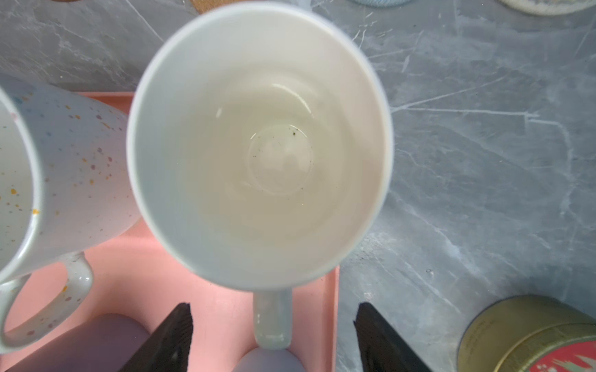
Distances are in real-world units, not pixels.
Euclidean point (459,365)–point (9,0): 17.3 inches
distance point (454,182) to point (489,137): 1.4 inches
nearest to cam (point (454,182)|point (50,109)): point (50,109)
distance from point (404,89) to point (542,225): 5.2 inches
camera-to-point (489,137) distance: 6.8 inches
